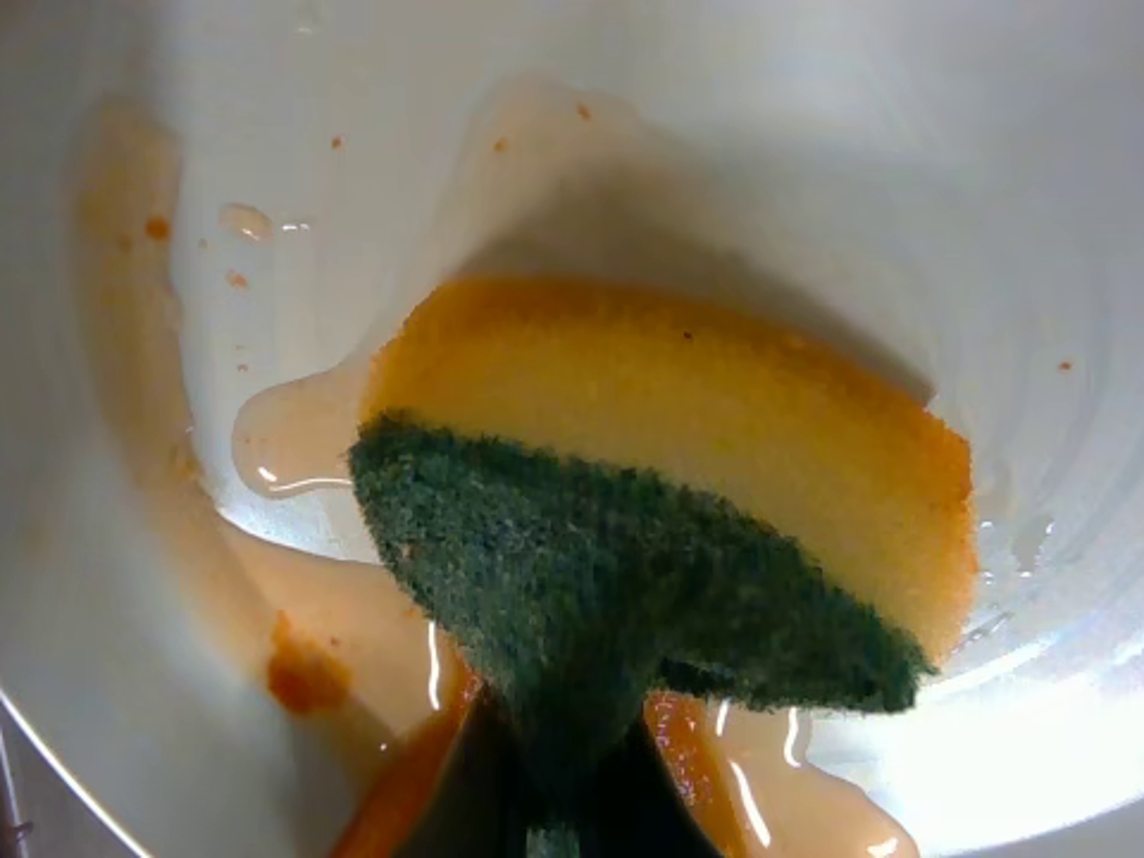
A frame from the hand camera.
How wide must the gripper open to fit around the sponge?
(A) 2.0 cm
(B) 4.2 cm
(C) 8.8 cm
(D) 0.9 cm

(B)

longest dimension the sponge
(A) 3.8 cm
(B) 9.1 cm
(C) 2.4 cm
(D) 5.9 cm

(D)

